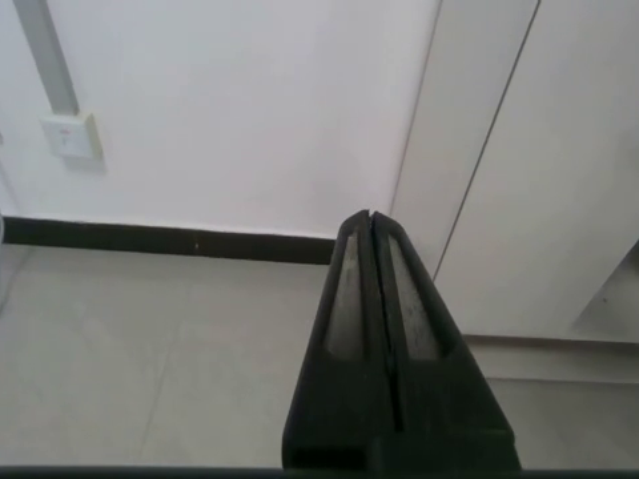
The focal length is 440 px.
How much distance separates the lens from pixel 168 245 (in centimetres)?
97.1

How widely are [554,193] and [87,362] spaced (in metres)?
0.821

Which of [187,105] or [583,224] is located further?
[187,105]

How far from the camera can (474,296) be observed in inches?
26.84

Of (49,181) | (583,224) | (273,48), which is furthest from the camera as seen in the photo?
(49,181)

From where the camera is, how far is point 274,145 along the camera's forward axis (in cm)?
83.5

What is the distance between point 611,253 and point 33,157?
101.3cm

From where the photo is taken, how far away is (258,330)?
2.920 feet

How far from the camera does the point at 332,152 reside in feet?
2.771

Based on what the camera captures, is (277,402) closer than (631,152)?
No

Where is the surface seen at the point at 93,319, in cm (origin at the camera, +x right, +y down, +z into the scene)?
(-44.3, 15.8, 86.7)

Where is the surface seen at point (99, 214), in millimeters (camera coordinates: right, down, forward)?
(-461, -51, 926)

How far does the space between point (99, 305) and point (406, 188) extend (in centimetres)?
65.2

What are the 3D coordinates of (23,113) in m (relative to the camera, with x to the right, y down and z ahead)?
(-0.522, -0.222, 0.785)

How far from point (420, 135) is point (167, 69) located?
0.438 meters

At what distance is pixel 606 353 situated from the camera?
919mm

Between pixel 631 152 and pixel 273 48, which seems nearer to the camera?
pixel 631 152

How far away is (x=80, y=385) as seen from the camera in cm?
77.5

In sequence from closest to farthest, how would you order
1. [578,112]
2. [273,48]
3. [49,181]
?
[578,112] → [273,48] → [49,181]

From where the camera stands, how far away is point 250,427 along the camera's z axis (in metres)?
0.753

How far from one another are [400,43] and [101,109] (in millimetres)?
530

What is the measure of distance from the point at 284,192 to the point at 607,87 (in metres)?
0.591

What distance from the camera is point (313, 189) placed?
899mm
